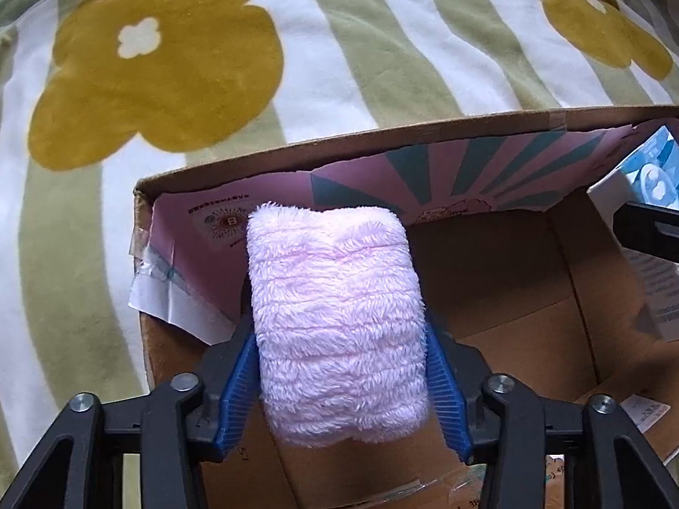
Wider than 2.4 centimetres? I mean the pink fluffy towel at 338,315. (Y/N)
Y.
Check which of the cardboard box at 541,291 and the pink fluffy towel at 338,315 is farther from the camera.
The more distant is the cardboard box.
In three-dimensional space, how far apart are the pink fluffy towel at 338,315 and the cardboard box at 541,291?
Approximately 17.7 centimetres.
